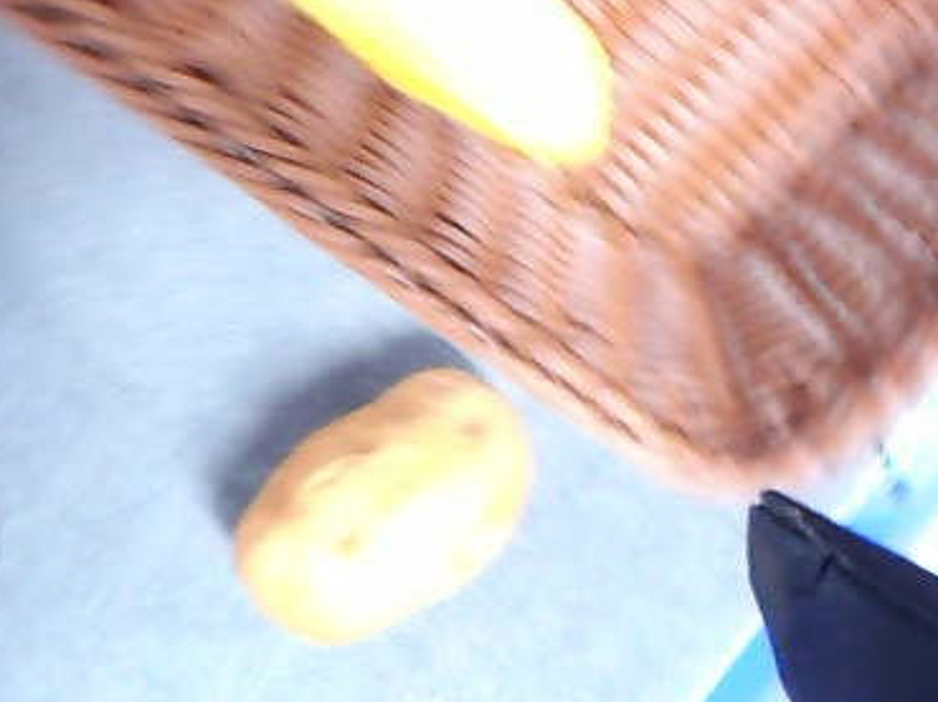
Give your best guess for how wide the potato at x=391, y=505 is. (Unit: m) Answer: 0.06m.
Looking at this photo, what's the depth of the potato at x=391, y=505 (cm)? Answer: 33cm.
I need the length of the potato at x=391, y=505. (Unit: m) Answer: 0.10m.
